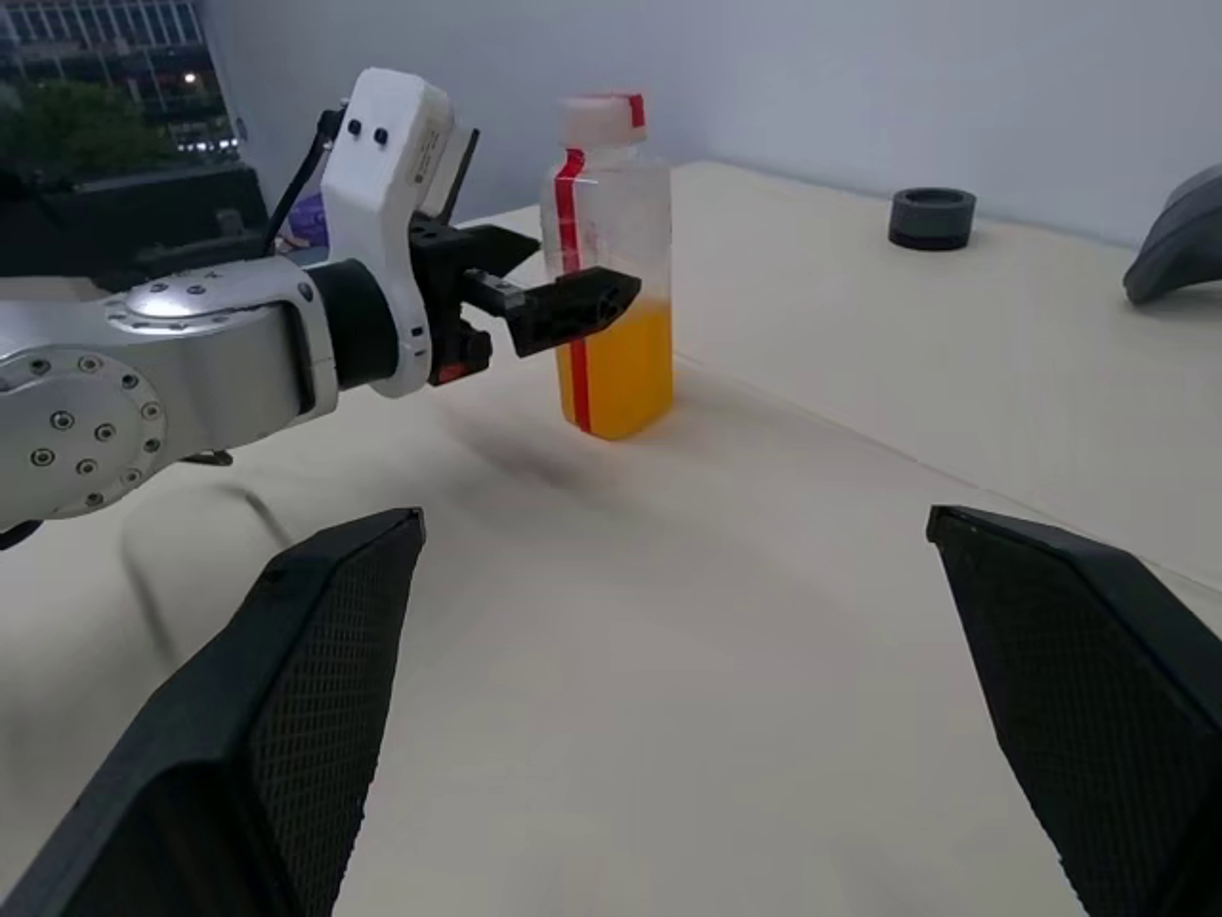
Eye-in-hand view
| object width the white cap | 22 mm. |
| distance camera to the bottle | 324 mm. |
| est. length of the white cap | 37 mm. |
